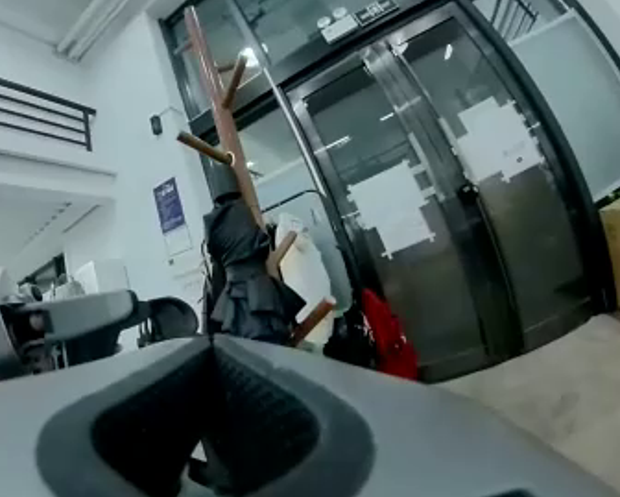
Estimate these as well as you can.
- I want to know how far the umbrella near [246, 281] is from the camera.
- 1.1 ft
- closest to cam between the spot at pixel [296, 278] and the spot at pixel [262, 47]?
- the spot at pixel [296, 278]
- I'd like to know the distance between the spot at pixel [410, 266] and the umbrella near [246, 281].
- 5.8 ft
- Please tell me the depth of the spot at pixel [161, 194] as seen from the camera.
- 6.9 ft
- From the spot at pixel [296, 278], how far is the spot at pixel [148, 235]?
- 4.8 ft
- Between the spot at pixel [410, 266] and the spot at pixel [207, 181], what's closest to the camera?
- the spot at pixel [410, 266]
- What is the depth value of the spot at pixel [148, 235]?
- 7.1 ft
